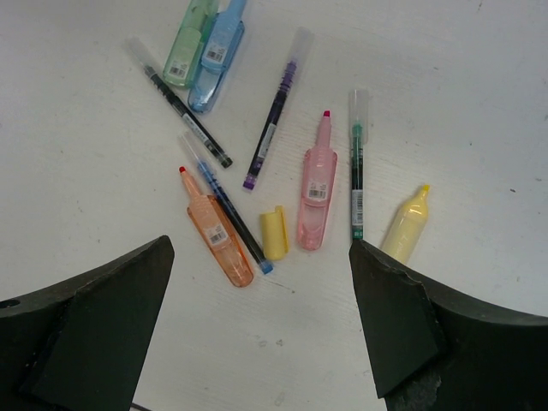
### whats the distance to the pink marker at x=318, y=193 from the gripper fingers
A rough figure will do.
5 inches

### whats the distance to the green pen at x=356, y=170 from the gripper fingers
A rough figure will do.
6 inches

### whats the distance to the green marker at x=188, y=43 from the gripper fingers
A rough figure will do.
8 inches

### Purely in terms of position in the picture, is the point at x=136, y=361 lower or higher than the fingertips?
lower

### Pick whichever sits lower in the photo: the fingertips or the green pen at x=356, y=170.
the fingertips

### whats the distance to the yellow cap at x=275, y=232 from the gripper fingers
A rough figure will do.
5 inches

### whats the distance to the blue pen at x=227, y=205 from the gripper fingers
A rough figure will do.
6 inches

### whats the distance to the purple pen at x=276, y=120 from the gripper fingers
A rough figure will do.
6 inches

